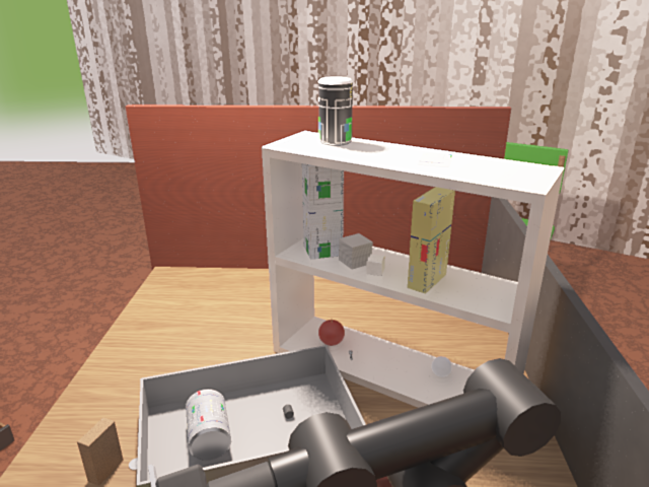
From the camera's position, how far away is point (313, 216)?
41.98 inches

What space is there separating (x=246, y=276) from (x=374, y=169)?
2.480 ft

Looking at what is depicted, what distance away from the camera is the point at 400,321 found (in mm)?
1345

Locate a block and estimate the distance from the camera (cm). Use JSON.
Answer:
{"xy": [375, 265], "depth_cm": 103.1}

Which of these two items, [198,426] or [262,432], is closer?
[198,426]

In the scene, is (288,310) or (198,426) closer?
(198,426)

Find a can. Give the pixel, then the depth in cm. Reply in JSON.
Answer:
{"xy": [335, 111], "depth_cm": 100.1}

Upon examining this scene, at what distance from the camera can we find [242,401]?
1079 millimetres

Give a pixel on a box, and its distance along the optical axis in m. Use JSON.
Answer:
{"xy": [430, 238], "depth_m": 0.928}

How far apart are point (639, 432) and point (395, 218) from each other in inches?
35.32

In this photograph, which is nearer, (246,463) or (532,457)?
(246,463)

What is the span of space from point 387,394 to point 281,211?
17.28 inches

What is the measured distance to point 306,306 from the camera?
128.9 centimetres

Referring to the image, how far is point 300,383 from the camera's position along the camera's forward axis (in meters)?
1.129

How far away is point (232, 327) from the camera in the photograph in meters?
1.325

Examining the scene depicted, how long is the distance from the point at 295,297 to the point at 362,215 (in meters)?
0.391

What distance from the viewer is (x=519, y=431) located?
0.646 metres

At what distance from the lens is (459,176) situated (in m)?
0.860

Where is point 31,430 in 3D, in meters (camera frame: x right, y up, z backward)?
(-1.139, -0.729, -2.056)

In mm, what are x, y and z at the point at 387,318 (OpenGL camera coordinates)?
(163, -192, -1358)

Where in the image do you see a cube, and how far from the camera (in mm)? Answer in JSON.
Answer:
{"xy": [354, 251], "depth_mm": 1050}
